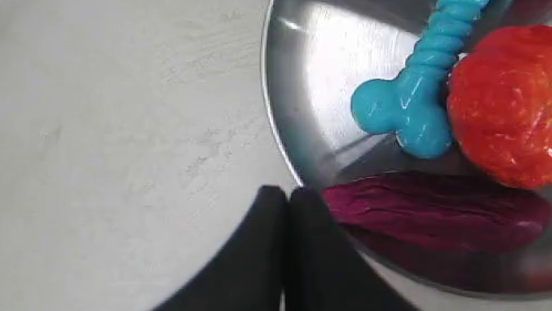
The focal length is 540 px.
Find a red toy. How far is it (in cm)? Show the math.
Location: (526, 105)
Edges: (521, 27), (528, 187)
Span in the image = sqrt((528 - 521)^2 + (187 - 27)^2) = 160 px
Physical span: about 7.7 cm
Distance from the camera = focal length * physical span / span in the image = 540 * 7.7 / 160 = 26.0 cm
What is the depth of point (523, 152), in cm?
25.3
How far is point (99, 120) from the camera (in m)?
0.335
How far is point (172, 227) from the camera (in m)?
0.320
